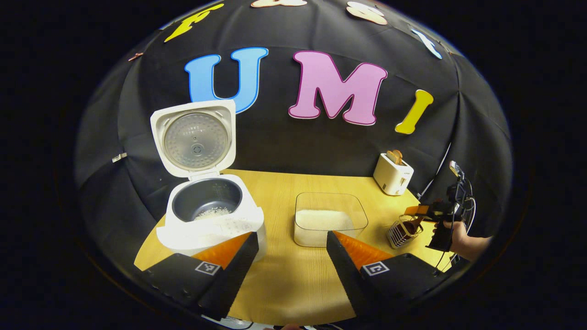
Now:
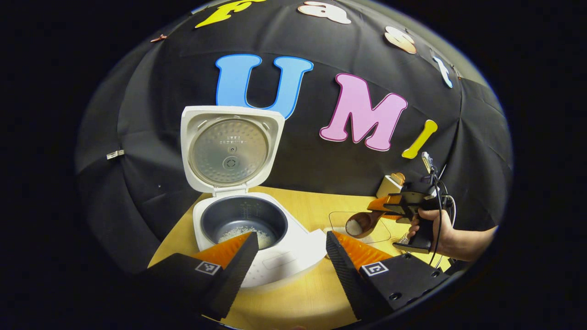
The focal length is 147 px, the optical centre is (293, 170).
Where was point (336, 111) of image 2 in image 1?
[301, 88]
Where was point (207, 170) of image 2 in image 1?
[179, 158]
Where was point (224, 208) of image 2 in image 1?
[196, 191]
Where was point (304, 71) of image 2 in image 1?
[260, 58]
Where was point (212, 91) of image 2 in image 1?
[186, 92]
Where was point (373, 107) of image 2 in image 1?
[344, 79]
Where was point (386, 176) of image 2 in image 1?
[381, 154]
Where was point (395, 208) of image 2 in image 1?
moved
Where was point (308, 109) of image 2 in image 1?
[272, 91]
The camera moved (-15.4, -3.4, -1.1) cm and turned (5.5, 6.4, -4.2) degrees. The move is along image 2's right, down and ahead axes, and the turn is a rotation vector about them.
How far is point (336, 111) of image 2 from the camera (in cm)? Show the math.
In image 1: (301, 88)
Lens distortion: too large to triangulate
Depth by eye: about 47.3 cm
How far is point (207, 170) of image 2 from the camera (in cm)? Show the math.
In image 1: (179, 158)
Lens distortion: too large to triangulate
Depth by eye: about 31.0 cm
